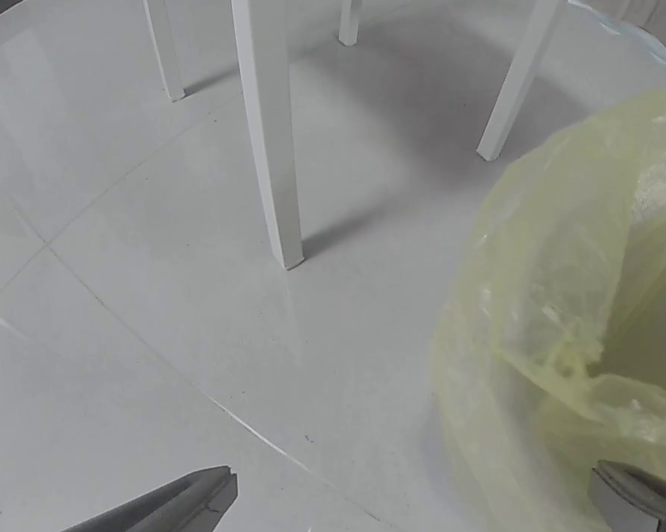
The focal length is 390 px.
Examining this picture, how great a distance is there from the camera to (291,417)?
0.345 meters

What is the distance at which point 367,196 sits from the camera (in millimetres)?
485

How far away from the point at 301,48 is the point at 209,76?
179 millimetres

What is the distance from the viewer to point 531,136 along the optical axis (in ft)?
1.881

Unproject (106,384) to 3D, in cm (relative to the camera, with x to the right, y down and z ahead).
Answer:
(-22.9, 11.5, 35.7)

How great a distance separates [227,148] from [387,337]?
339 mm

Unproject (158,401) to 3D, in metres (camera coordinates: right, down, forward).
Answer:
(-0.170, 0.126, 0.351)

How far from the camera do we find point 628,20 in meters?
0.910

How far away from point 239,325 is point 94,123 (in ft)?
1.440

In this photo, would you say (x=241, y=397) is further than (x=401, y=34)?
No

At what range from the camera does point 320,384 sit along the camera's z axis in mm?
362

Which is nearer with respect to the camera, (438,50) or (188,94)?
(188,94)

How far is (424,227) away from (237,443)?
0.315 m

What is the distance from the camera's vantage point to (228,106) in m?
0.577

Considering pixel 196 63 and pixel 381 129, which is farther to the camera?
pixel 196 63

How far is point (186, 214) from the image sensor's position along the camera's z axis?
46.6 centimetres

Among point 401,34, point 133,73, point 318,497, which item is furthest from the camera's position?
point 401,34

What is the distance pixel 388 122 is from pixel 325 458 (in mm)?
466

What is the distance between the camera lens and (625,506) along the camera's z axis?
0.209 ft

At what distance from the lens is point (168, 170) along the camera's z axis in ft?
1.653

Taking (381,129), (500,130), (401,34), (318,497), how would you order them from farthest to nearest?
(401,34) > (381,129) > (500,130) > (318,497)

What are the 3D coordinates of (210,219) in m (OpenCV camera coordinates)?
(-0.146, -0.055, 0.462)

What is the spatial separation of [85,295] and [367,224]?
1.098ft
